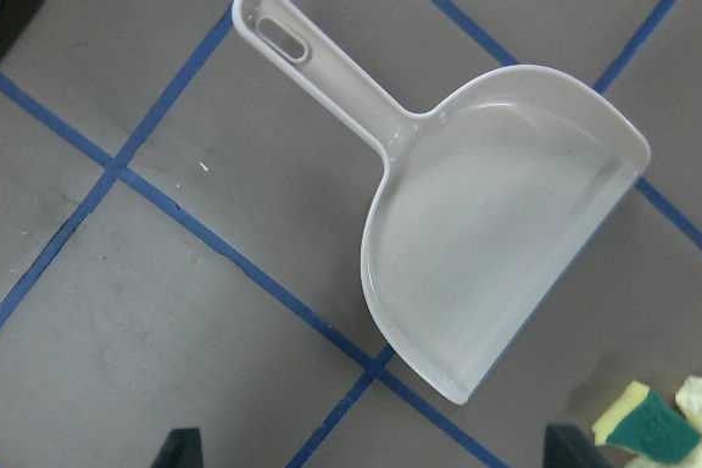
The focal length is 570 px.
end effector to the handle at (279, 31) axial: 213 mm
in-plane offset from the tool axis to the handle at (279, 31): left: 47 mm, up: 152 mm
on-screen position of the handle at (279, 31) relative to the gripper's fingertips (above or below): above
